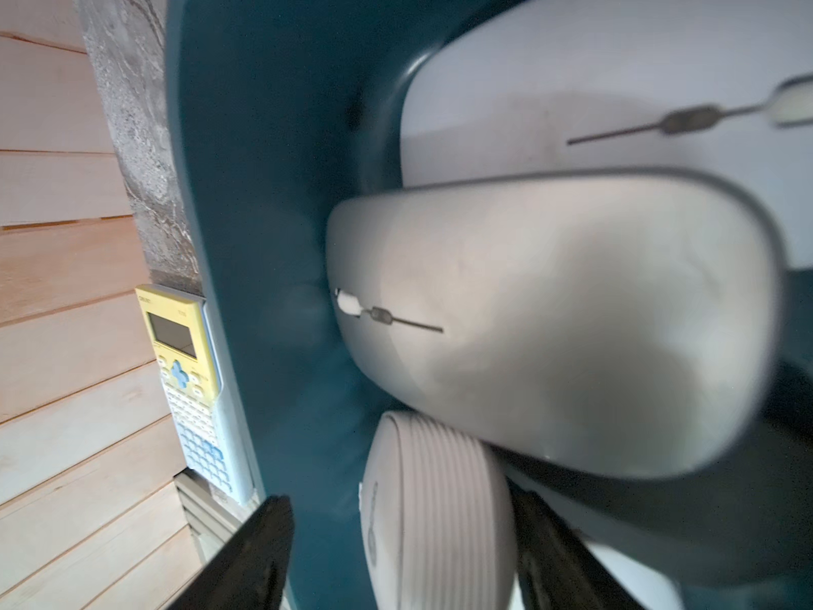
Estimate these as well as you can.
1. Determine if the yellow-and-blue calculator at (186, 380) is positioned left of the end effector.
Yes
2. Tell me the along-axis distance from the gripper's tips to the yellow-and-blue calculator at (186, 380). In cm, please. Reply in plain English.
The axial distance from the jaws to the yellow-and-blue calculator at (186, 380) is 13.9 centimeters.
3. Relative to my fingertips, how far to the side is the white ribbed mouse at (434, 507) (cm)? Reply in plain English.
The lateral move that lines the hand up with the white ribbed mouse at (434, 507) is 0.8 centimeters to the right.
